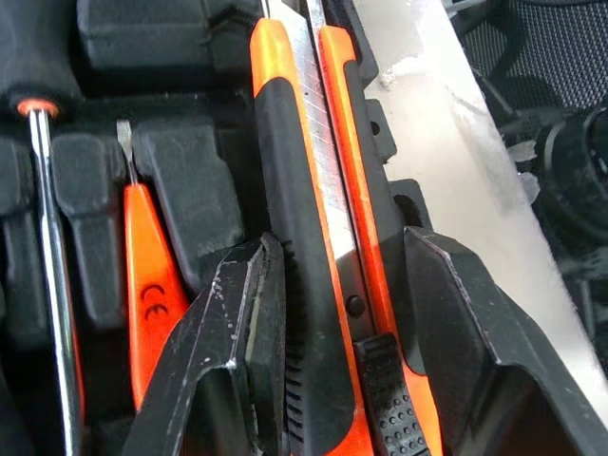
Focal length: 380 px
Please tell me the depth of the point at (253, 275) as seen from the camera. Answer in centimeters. 8.5
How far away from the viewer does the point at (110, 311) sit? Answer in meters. 0.088
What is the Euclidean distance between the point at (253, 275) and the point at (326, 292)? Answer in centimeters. 1.7
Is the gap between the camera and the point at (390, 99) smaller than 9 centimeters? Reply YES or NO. NO.
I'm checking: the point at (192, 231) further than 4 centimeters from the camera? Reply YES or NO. YES.
